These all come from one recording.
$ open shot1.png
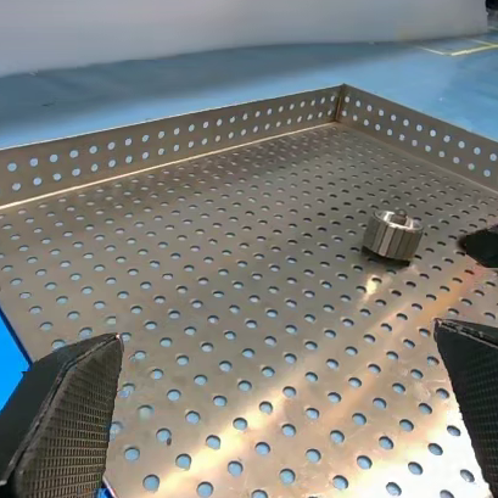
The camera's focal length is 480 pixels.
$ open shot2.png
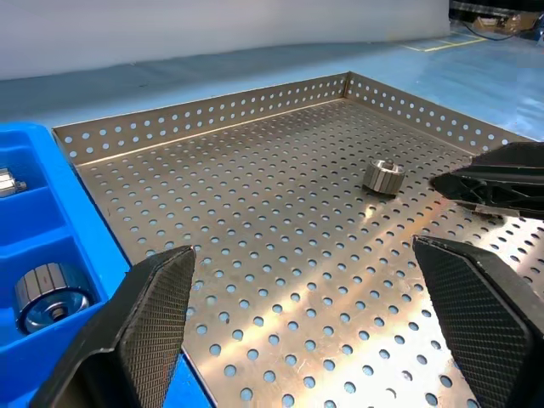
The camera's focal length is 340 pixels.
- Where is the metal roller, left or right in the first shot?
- right
